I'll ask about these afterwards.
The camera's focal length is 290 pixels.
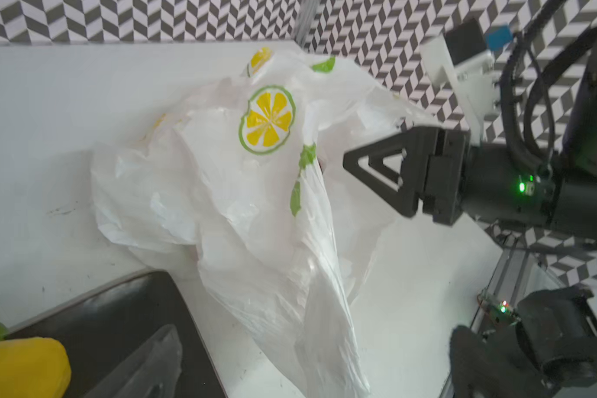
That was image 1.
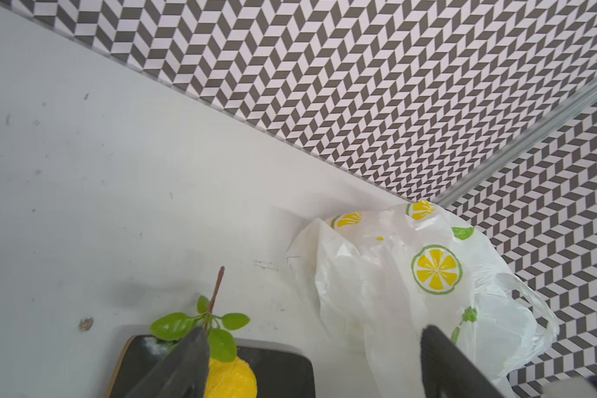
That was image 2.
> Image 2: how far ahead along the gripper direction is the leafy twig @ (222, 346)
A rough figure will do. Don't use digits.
One hundred eight millimetres
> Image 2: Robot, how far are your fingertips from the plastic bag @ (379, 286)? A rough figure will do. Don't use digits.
Two hundred seventy millimetres
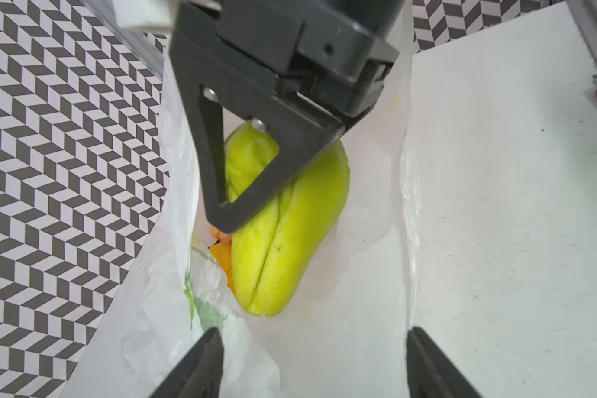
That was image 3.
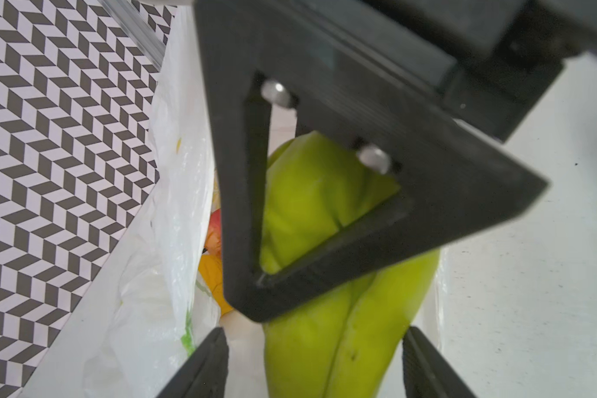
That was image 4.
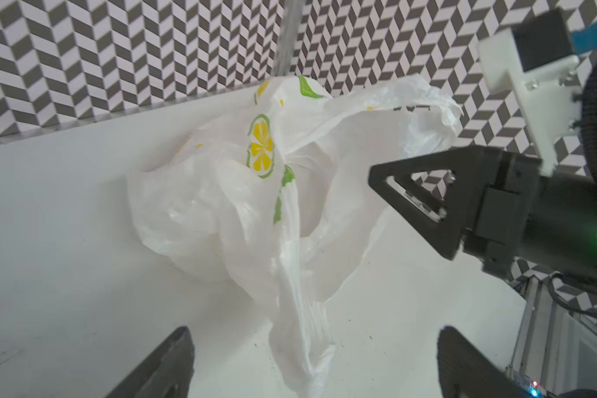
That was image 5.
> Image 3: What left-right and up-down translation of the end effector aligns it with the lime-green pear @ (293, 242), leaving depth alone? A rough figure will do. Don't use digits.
Four millimetres left / one millimetre up
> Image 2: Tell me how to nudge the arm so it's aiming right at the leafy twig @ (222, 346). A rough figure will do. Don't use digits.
Seventy-three millimetres left / one hundred sixty millimetres down
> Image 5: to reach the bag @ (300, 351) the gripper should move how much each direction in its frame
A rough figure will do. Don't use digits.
Two millimetres left / one hundred fifteen millimetres down / seventy-three millimetres forward
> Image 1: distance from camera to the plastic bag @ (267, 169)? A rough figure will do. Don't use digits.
Two hundred forty-seven millimetres
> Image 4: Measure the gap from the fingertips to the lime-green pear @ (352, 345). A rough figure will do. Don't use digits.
Twenty-three millimetres
